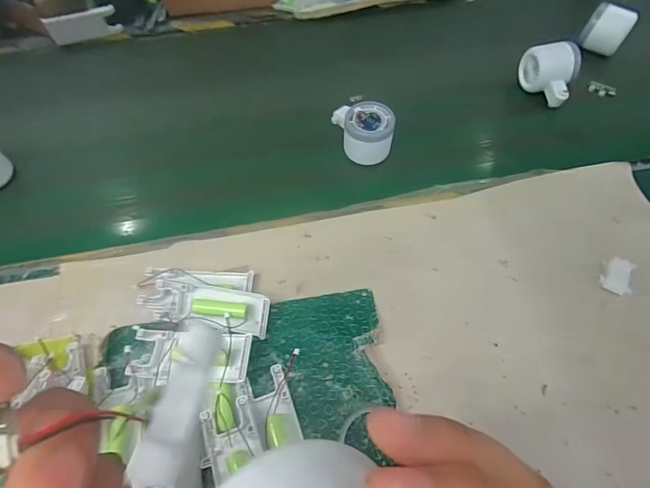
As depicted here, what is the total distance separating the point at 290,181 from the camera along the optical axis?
606 mm

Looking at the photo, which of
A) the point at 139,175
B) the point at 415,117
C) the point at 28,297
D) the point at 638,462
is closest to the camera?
the point at 638,462

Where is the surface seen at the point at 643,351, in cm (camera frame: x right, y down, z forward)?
(29.2, 9.9, 34.6)

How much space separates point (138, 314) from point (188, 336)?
0.066 metres

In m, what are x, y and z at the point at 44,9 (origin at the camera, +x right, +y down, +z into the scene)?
(-0.426, -0.356, 0.573)

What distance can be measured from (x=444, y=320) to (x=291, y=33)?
0.541 m

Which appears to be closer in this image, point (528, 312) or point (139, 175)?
point (528, 312)

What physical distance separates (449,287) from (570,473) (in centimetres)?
17.2

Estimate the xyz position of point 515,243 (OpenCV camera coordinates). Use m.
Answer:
(0.203, 0.000, 0.401)

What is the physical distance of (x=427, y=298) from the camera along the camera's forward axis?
36.7 cm

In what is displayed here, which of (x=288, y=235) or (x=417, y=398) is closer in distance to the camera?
(x=417, y=398)

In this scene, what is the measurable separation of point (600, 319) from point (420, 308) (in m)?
0.173

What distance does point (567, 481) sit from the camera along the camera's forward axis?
0.290m

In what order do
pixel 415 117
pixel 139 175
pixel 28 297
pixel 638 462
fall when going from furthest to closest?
pixel 415 117 → pixel 139 175 → pixel 28 297 → pixel 638 462

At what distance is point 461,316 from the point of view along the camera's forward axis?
1.177 ft

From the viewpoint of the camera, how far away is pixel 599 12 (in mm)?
551

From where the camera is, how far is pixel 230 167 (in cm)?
58.5

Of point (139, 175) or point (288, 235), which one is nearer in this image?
point (288, 235)

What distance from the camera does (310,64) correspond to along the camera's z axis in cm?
63.2

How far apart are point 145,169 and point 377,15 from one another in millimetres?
470

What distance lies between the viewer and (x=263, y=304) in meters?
0.338

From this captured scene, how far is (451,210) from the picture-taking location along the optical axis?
416mm

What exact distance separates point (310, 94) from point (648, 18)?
27.74 inches
